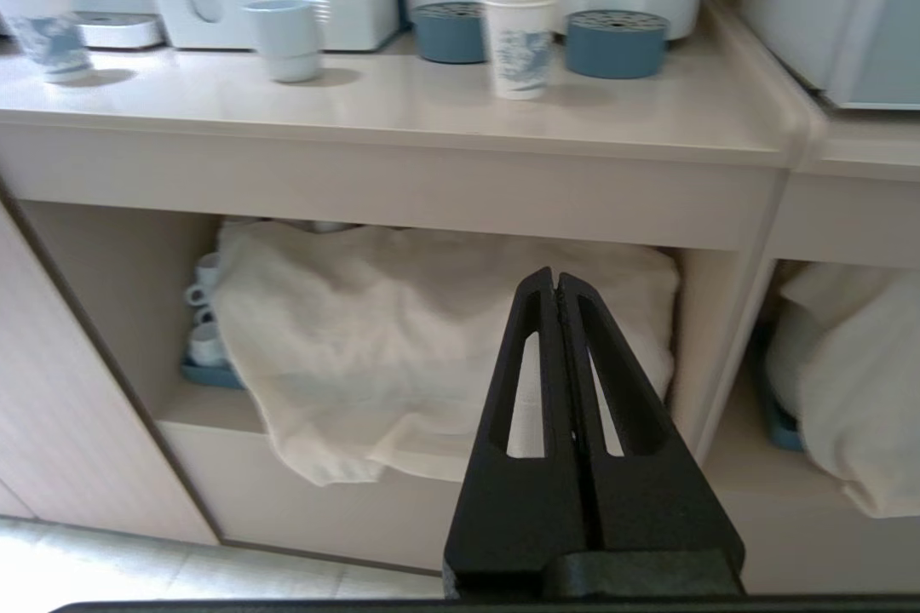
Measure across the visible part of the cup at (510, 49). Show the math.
Real span ~ 6.5 cm
Edge pixels: (486, 49), (552, 49)
Span in pixels = 552 - 486 = 66 px
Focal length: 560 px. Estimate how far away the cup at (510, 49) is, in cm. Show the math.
Depth = focal length * real span / span in pixels = 560 * 6.5 / 66 = 55.2 cm
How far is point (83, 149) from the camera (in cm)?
57.7
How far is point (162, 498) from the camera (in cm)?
99.6
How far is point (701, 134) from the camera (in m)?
0.503
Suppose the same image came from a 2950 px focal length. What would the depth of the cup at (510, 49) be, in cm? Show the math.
Depth = focal length * real span / span in pixels = 2950 * 6.5 / 66 = 290.5 cm
